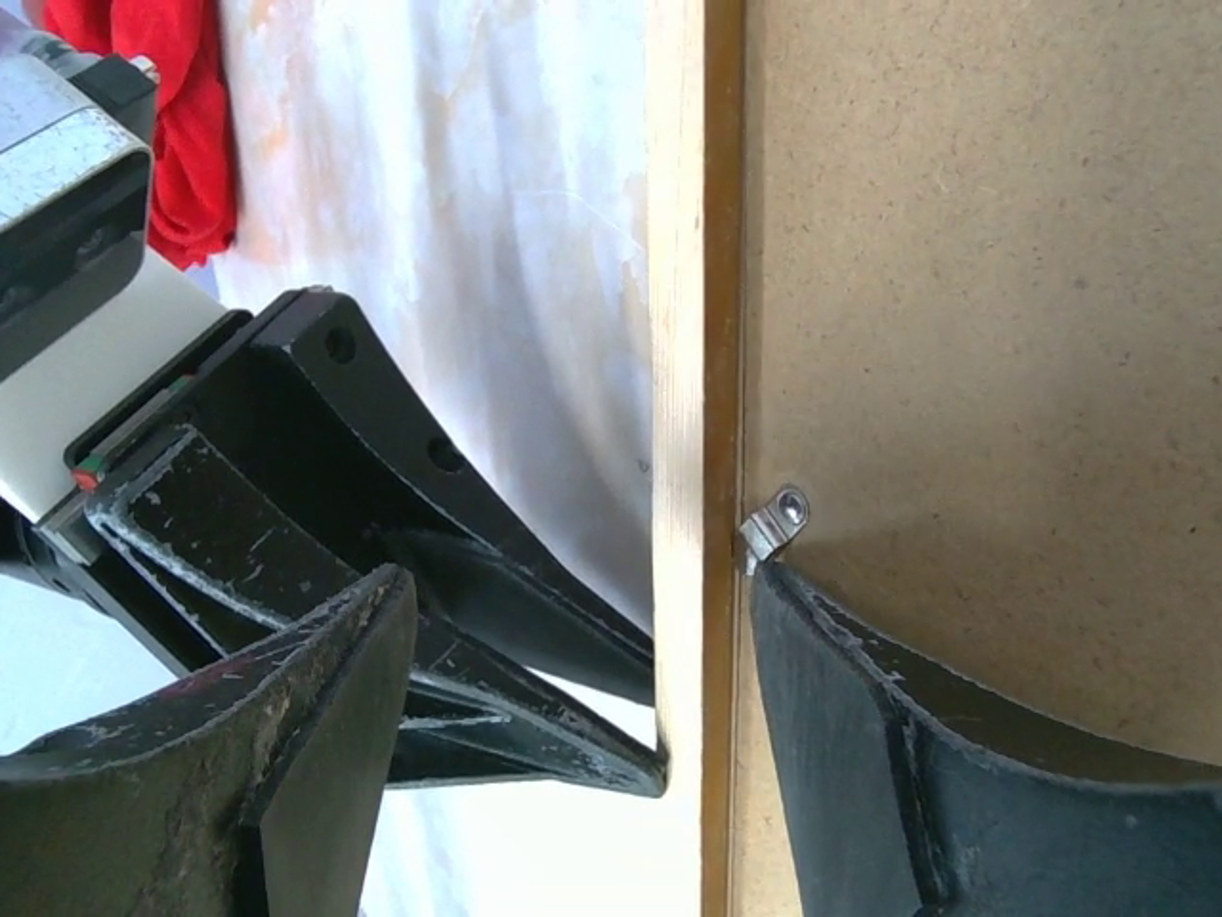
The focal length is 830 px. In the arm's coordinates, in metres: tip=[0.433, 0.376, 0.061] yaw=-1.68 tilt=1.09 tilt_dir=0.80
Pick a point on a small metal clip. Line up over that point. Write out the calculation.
Small metal clip: pixel (776, 524)
Going straight down, the gripper lands at: (665, 555)
Offset right in the picture ≈ 0.020 m
Offset up in the picture ≈ 0.011 m
Picture right, in the arm's axes = (cos(yaw), sin(yaw)) = (cos(-1.68), sin(-1.68)) = (-0.109, -0.994)
Picture up, in the arm's axes = (-sin(yaw), cos(yaw)) = (0.994, -0.109)
Move = offset right * picture right + offset up * picture up = 0.020 * (-0.109, -0.994) + 0.011 * (0.994, -0.109) = (0.009, -0.021) m
Goal = tip + move = (0.433, 0.376) + (0.009, -0.021) = (0.442, 0.355) m
Length of the move = sqrt(0.009^2 + (-0.021)^2) = 0.023 m
Lined up before the move (within 0.02 m)? 0.023 >= 0.02, so no
